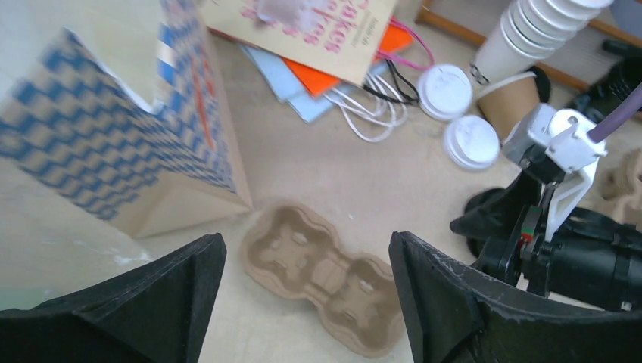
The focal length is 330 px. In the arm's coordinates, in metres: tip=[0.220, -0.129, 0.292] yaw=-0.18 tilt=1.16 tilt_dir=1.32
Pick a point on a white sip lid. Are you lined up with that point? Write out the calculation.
White sip lid: pixel (444, 88)
Where the gripper would land, going straight down: (284, 274)
Offset right in the image ≈ 0.236 m
Offset up in the image ≈ 0.282 m
Image right, in the arm's axes = (cos(yaw), sin(yaw)) = (cos(-0.18), sin(-0.18)) = (0.984, -0.179)
Image up, in the arm's axes = (-sin(yaw), cos(yaw)) = (0.179, 0.984)
Move = offset right × image right + offset up × image up = 0.236 × (0.984, -0.179) + 0.282 × (0.179, 0.984) = (0.283, 0.235) m
Target = tip + move = (0.220, -0.129) + (0.283, 0.235) = (0.503, 0.106) m
Distance to move = √(0.283² + 0.235²) = 0.368 m
Lined up (within 0.02 m)? 0.368 ≥ 0.02, so no
